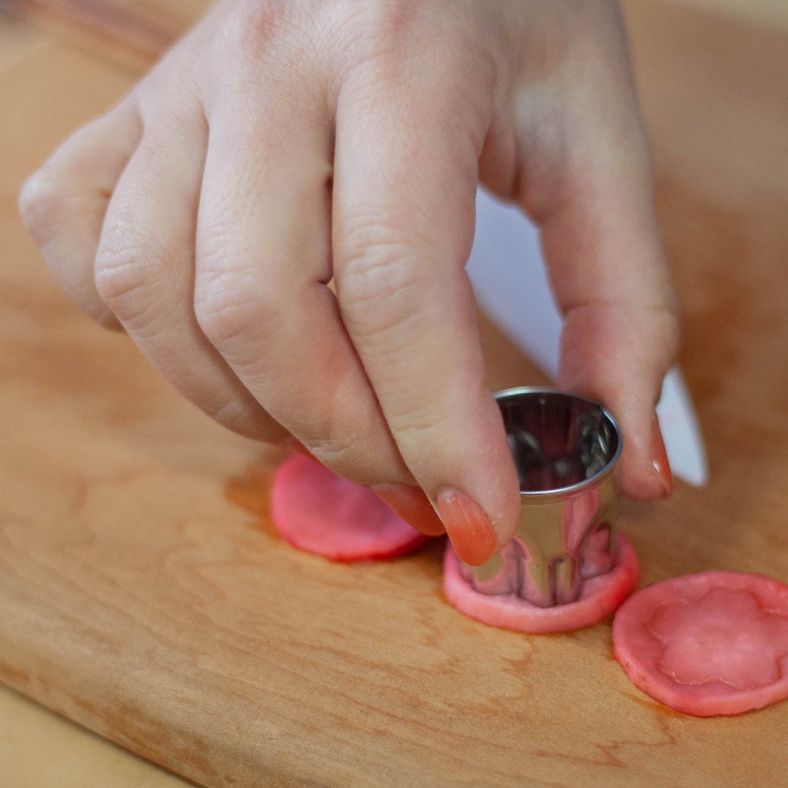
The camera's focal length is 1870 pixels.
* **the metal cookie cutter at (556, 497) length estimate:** 4 cm.
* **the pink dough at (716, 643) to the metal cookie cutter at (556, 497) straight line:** 4 cm.
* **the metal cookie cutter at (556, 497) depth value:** 30 cm.
